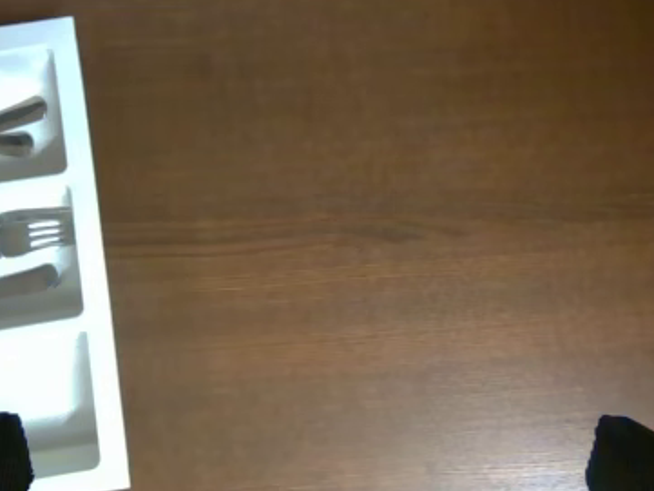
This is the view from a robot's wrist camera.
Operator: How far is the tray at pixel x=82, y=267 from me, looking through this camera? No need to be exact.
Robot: 16 inches
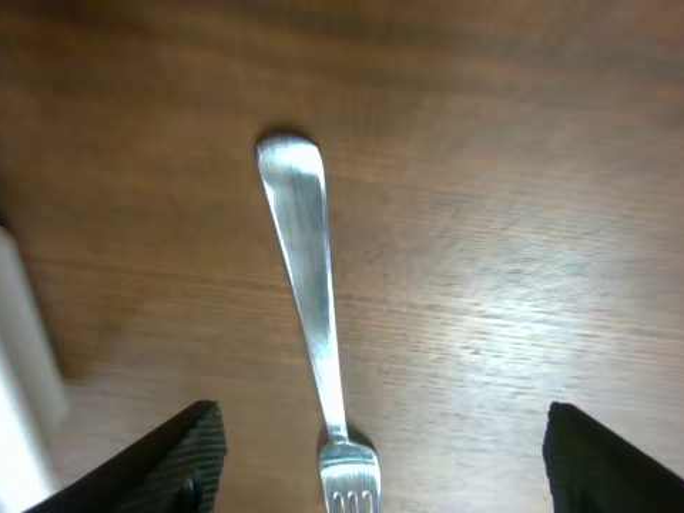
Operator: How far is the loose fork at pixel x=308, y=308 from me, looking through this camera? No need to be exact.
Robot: 7 inches
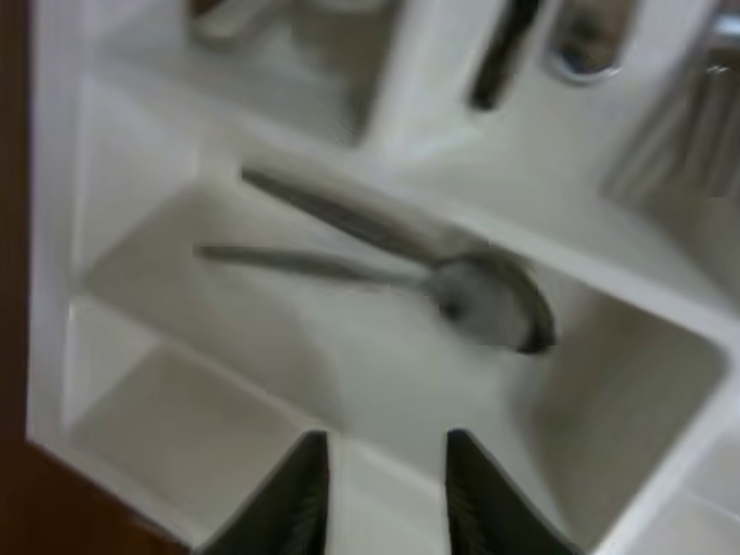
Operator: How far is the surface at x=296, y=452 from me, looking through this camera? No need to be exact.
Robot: 3 inches
